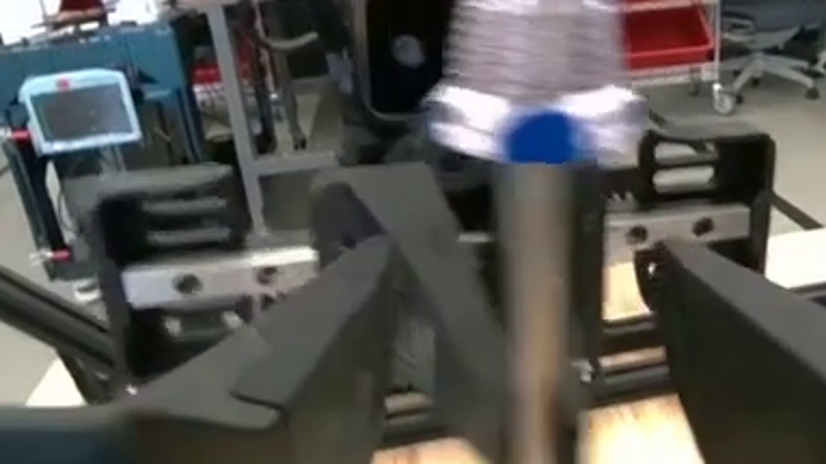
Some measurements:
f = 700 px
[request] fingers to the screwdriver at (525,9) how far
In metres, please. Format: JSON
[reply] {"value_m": 0.044}
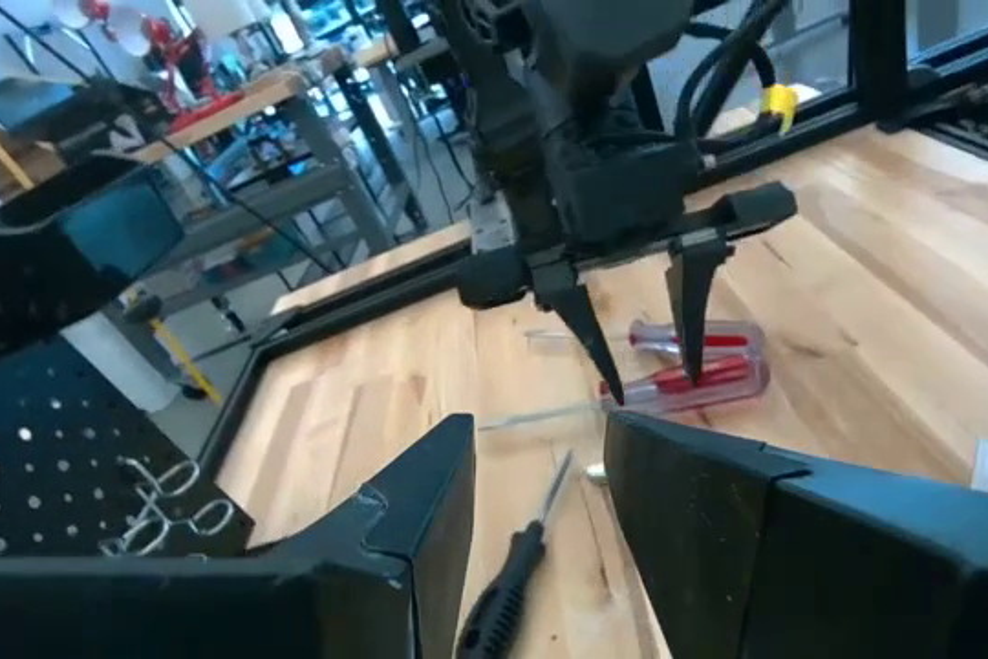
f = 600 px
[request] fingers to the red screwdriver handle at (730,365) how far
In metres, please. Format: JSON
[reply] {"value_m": 0.307}
